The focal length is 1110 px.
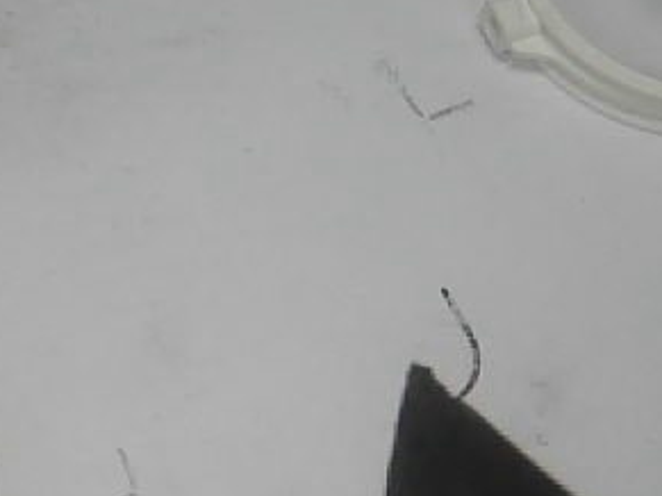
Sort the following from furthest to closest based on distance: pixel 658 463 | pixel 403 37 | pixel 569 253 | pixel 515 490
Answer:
pixel 403 37 → pixel 569 253 → pixel 658 463 → pixel 515 490

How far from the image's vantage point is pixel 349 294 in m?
0.348

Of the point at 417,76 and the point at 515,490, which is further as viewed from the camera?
the point at 417,76

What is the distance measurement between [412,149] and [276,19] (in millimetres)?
68

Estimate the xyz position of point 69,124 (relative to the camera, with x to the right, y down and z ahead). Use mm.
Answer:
(-87, -41, 363)

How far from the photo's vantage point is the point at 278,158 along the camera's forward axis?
365 millimetres

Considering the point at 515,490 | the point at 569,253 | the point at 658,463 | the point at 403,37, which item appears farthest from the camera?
the point at 403,37

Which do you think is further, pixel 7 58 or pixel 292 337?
pixel 7 58

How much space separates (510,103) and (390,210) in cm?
5.8

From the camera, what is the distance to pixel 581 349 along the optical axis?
0.348m

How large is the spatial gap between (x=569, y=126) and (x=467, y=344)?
86mm

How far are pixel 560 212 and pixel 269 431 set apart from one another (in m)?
0.118

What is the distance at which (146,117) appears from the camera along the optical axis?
366 millimetres

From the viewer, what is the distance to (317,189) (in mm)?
362

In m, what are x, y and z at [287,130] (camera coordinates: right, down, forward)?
(-0.014, -0.039, 0.369)

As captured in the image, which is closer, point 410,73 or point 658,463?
point 658,463

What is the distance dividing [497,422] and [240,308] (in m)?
0.083

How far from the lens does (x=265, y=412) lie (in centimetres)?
33.0

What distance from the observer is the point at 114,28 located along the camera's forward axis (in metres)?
0.379

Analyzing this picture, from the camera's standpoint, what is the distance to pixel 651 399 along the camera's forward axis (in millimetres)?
343

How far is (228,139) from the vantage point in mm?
366

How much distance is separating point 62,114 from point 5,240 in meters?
0.048

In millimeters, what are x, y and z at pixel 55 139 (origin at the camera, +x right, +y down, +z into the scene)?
(-91, -36, 360)
